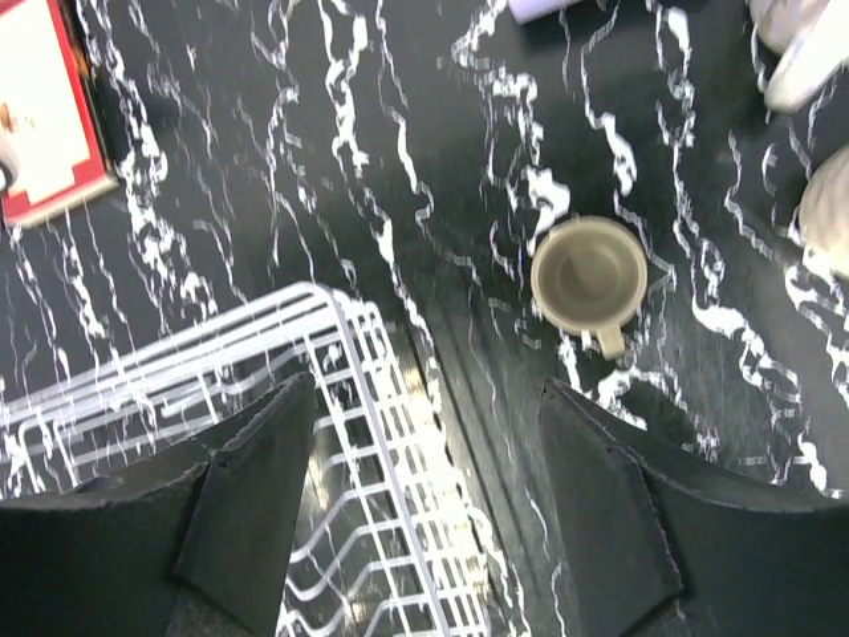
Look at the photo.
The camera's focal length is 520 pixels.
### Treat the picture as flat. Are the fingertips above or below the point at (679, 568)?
above

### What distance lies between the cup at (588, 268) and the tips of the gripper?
9.3 in

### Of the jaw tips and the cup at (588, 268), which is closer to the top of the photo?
the cup at (588, 268)

